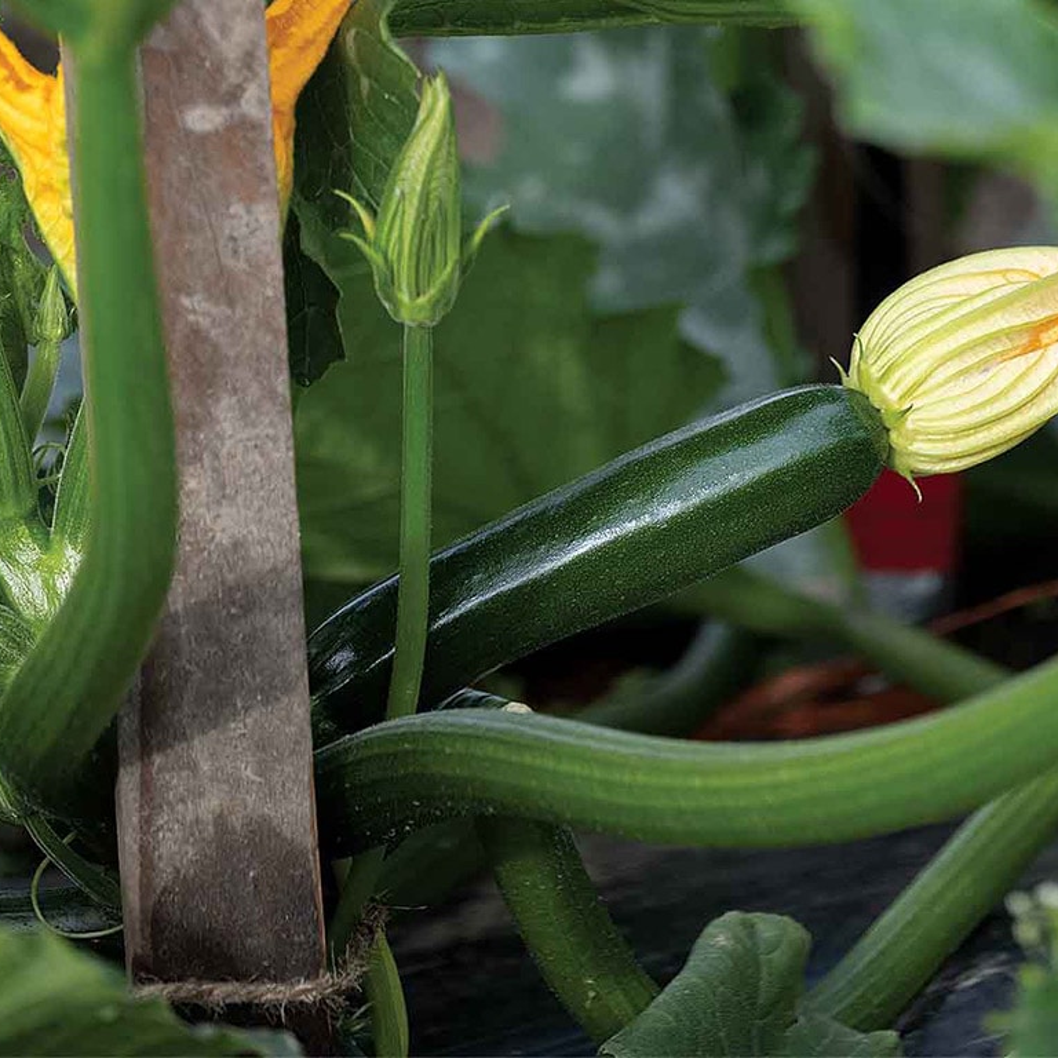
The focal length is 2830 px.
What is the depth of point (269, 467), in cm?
66.0
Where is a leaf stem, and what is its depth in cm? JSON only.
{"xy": [120, 460], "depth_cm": 56.0}
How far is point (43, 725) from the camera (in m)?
0.618
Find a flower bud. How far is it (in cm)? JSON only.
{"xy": [1017, 347], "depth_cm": 69.0}
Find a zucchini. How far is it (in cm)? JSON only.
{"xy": [610, 546], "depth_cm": 70.7}
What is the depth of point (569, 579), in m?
0.708
